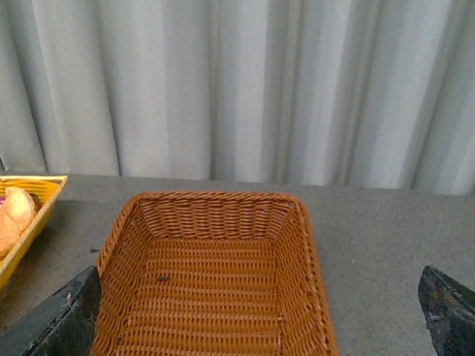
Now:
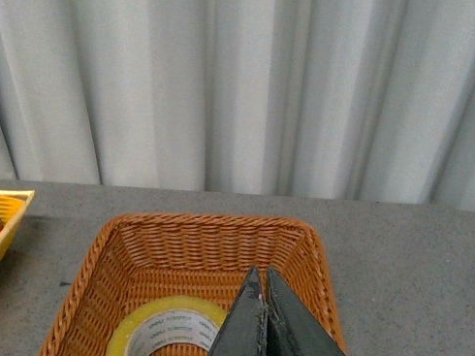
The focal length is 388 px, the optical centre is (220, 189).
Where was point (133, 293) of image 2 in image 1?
[152, 255]
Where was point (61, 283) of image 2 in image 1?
[92, 250]
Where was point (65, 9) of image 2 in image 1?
[94, 25]
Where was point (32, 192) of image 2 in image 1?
[65, 177]
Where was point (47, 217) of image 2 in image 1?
[75, 201]
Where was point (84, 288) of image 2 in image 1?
[114, 245]
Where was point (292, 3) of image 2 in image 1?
[282, 17]
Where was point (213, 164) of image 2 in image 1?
[218, 157]
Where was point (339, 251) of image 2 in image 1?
[326, 225]
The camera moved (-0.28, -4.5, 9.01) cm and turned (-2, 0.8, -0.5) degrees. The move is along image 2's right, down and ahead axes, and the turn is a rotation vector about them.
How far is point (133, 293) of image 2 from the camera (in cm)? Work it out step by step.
In image 1: (152, 255)
Lens distortion: small
Without the rotation = (152, 255) rotated by (2, -0.8, 0.5) degrees = (146, 241)
Shift in y = 241 - 293 = -52 px
Pixels from centre = 241 - 189 = 52 px
Depth = (focal length * move down - pixels from centre * move ahead) / shift = (388 * (-4.5) - 52 * 9.01) / (-52) = (-1746 - 468.52) / (-52) = -2214.52 / (-52) = 42.6 cm
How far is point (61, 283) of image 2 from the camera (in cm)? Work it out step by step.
In image 1: (92, 250)
Lens distortion: small
Without the rotation = (92, 250) rotated by (2, -0.8, 0.5) degrees = (86, 235)
Shift in y = 235 - 283 = -48 px
Pixels from centre = 235 - 189 = 46 px
Depth = (focal length * move down - pixels from centre * move ahead) / shift = (388 * (-4.5) - 46 * 9.01) / (-48) = (-1746 - 414.46) / (-48) = -2160.46 / (-48) = 45.0 cm
